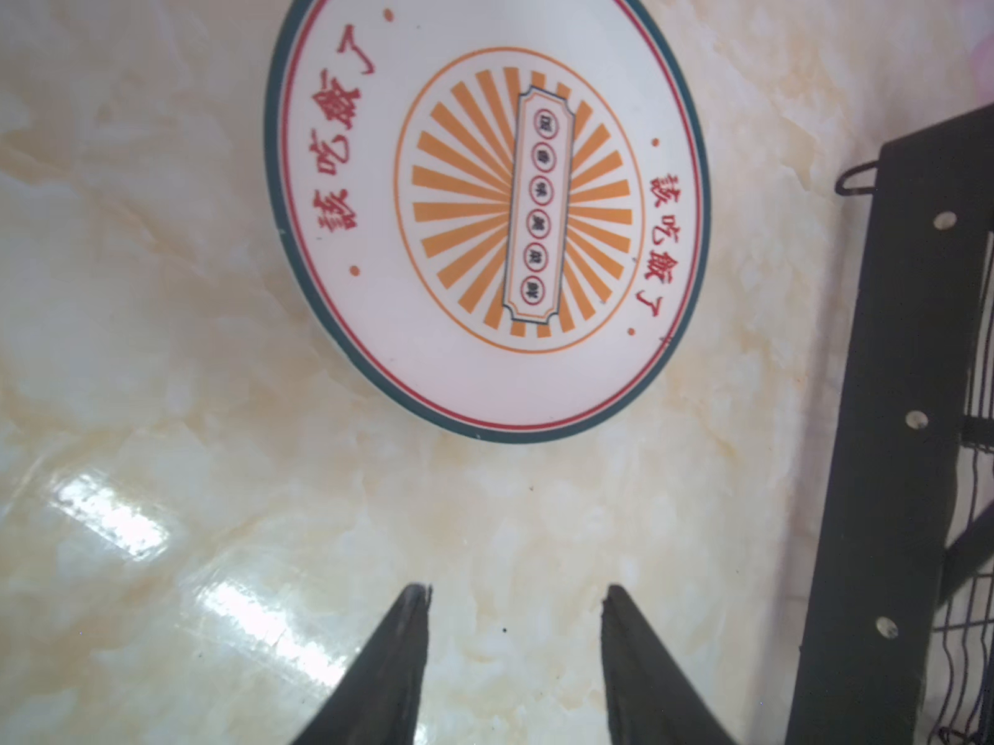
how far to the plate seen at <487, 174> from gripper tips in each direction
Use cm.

left: 1.0, up: 7.9, forward: 11.5

